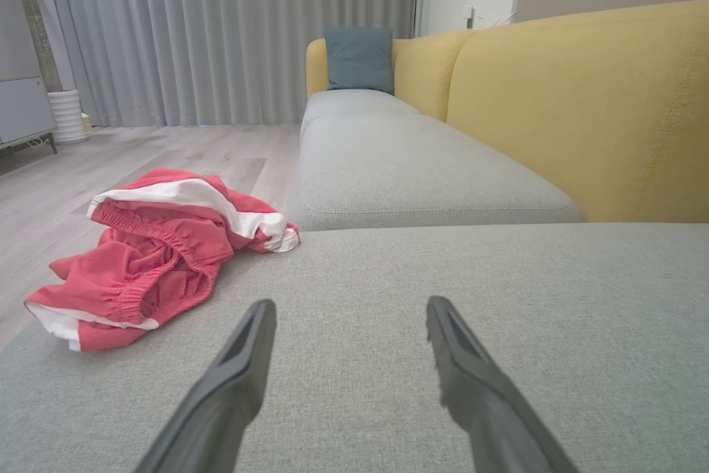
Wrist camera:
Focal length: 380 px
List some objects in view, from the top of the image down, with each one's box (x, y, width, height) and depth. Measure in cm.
- dark teal pillow: [325, 28, 69, 67]; 251.3 cm
- white ribbed pot: [47, 90, 41, 54]; 268.5 cm
- red and white clothing: [25, 169, 274, 183]; 34.0 cm

